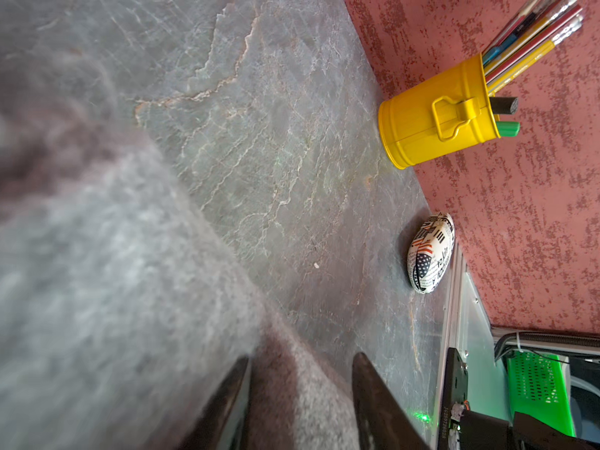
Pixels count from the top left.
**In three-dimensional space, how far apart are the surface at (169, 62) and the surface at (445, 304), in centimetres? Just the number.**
45.9

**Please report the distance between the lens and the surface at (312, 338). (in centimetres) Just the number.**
18.8

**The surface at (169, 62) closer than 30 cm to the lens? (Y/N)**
Y

